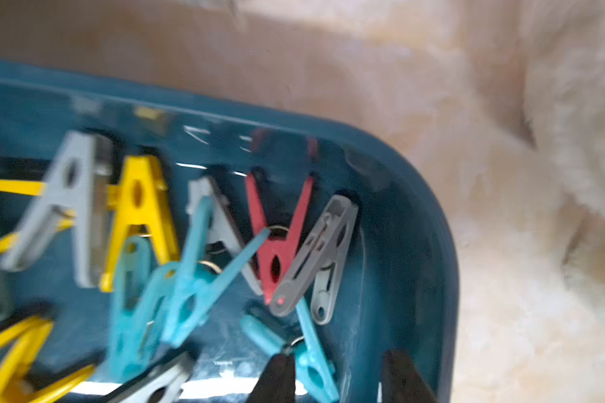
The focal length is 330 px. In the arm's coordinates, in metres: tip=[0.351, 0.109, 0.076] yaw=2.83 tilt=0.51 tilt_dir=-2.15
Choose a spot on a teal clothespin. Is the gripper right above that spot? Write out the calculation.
Teal clothespin: at (314, 360)
Spot straight below the gripper: (318, 311)
Error right in the picture ≈ -0.002 m
Error up in the picture ≈ -0.021 m
Picture right, in the arm's axes = (cos(yaw), sin(yaw)) = (cos(2.83), sin(2.83)) = (-0.952, 0.307)
Picture up, in the arm's axes = (-sin(yaw), cos(yaw)) = (-0.307, -0.952)
Move = error right × picture right + error up × picture up = -0.002 × (-0.952, 0.307) + (-0.021) × (-0.307, -0.952) = (0.008, 0.019) m
New position = tip + move = (0.351, 0.109) + (0.008, 0.019) = (0.359, 0.128) m
Length of the move = √(0.008² + 0.019²) = 0.021 m
Lined up (within 0.02 m)? 0.021 ≥ 0.02, so no
